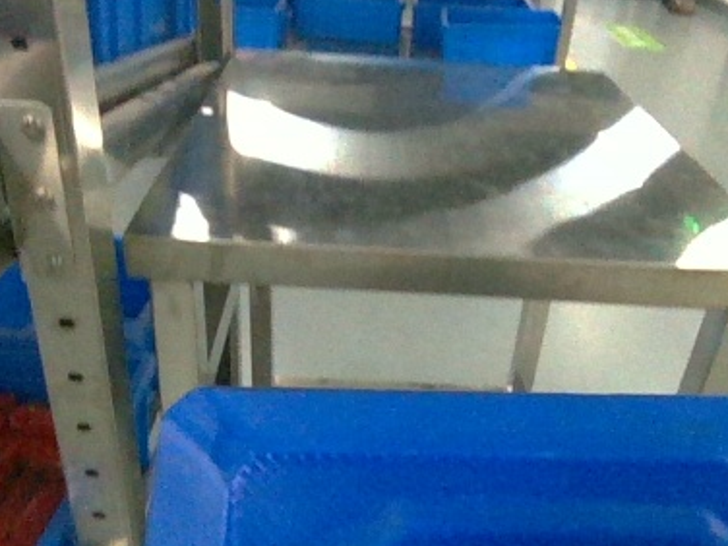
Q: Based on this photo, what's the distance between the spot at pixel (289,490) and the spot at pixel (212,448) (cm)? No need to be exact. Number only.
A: 1
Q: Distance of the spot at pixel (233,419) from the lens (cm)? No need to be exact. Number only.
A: 8
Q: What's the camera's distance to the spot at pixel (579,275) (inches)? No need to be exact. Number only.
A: 25
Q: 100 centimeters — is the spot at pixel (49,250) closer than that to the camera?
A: yes
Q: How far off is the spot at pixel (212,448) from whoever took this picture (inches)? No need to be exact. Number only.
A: 3
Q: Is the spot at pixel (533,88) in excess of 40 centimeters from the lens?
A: yes
